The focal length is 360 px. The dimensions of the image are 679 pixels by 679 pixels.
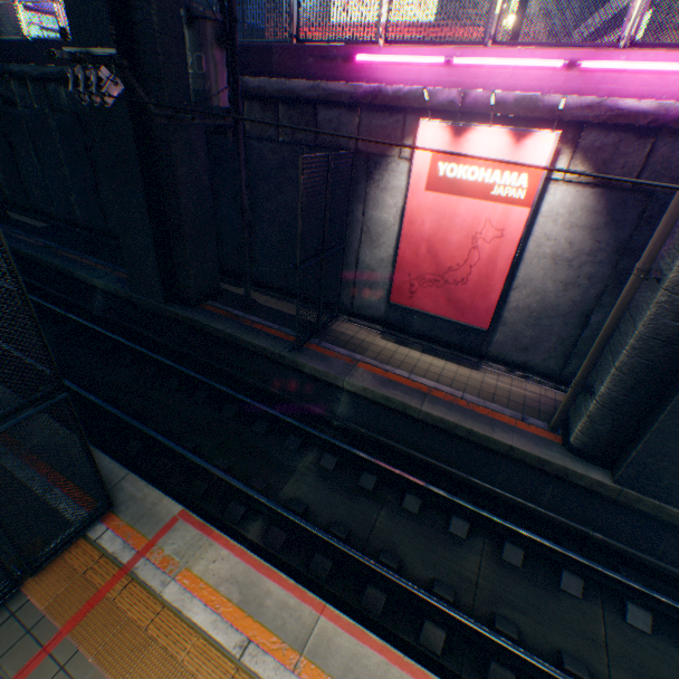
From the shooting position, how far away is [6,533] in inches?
171

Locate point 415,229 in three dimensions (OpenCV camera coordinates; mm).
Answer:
(1851, -2683, 8671)

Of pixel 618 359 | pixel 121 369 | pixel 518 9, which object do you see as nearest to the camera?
pixel 618 359

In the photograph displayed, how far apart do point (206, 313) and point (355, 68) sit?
784cm

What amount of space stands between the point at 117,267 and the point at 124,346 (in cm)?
418

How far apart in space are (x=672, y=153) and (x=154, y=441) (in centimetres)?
1197

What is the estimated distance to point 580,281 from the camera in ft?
26.9

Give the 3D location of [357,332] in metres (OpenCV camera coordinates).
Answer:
(0.55, -0.23, 11.01)

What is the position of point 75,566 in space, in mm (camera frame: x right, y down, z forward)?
(-3713, 3186, 5029)

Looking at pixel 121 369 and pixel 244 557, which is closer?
pixel 244 557

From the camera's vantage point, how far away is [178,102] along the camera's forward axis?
8815 mm

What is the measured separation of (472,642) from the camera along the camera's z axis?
577 cm

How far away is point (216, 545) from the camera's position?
5459mm

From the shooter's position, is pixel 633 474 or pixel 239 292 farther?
pixel 239 292

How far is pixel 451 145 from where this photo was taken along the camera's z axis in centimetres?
753

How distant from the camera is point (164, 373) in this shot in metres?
10.5

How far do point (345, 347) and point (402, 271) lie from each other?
2645 millimetres

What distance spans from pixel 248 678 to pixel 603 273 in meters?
9.48

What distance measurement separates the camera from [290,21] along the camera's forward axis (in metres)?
9.03

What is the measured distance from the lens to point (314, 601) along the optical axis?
16.3ft

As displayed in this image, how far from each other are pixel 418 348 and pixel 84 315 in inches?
465

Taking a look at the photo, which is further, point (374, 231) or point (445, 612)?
point (374, 231)

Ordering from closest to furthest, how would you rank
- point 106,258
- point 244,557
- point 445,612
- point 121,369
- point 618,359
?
1. point 244,557
2. point 445,612
3. point 618,359
4. point 121,369
5. point 106,258
